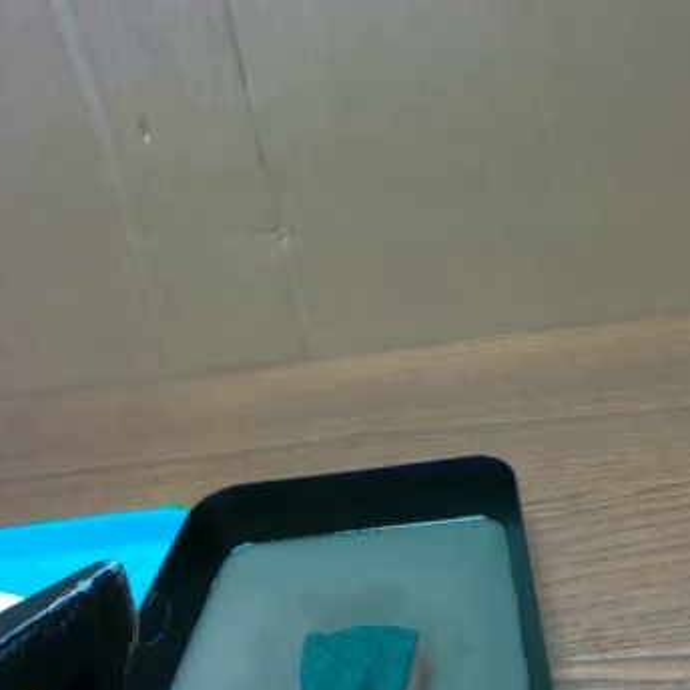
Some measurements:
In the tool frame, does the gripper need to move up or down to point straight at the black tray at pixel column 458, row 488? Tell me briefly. Shift down.
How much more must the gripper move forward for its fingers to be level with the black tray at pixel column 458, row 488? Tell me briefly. Approximately 9.5 inches.
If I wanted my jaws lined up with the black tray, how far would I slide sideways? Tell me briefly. Something like 0.3 inches right.
